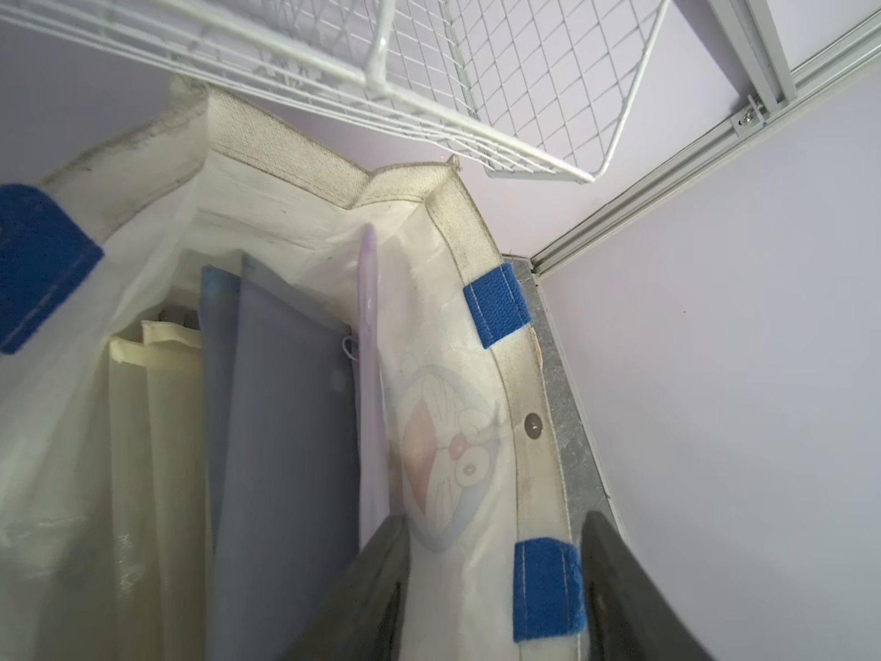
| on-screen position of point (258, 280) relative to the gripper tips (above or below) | above |
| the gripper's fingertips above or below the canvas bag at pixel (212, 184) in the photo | below |
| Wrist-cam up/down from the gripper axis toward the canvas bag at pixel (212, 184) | up |
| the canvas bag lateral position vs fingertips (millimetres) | left: 122 |
